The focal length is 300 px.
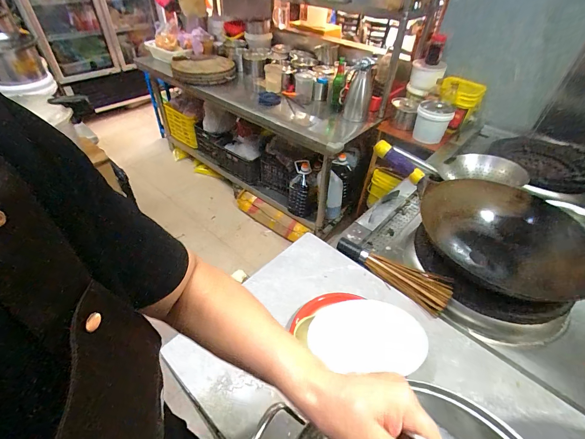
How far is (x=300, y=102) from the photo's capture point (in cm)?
155.5

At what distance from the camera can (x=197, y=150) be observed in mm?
2161

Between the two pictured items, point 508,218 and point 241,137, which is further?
point 241,137

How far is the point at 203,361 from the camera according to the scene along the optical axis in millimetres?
614

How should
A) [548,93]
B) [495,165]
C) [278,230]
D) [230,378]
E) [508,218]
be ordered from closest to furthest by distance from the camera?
[230,378] < [508,218] < [495,165] < [548,93] < [278,230]

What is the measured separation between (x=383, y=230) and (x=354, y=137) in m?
0.59

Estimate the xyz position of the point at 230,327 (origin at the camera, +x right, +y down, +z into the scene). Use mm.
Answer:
(-66, 114, 315)

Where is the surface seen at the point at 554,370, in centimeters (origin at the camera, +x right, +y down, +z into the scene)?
(60.9, 35.2, 69.2)

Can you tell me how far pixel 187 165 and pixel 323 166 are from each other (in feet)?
4.18

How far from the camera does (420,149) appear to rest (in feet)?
4.79

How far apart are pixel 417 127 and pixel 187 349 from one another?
1.23m

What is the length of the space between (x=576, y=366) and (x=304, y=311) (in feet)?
2.18

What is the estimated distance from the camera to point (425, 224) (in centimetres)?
93.5

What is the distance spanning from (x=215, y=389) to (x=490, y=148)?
4.727ft

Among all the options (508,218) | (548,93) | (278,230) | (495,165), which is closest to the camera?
(508,218)

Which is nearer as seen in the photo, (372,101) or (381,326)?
(381,326)

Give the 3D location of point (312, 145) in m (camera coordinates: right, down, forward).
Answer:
(0.088, -0.330, 1.325)

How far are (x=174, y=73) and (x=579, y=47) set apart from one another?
1.90m

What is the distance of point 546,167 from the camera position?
4.043ft

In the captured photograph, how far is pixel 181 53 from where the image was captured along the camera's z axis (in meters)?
1.80

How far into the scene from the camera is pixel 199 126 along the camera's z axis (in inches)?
80.58

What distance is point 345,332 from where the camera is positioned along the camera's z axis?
62.4 cm

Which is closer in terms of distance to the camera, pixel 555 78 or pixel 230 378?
pixel 230 378
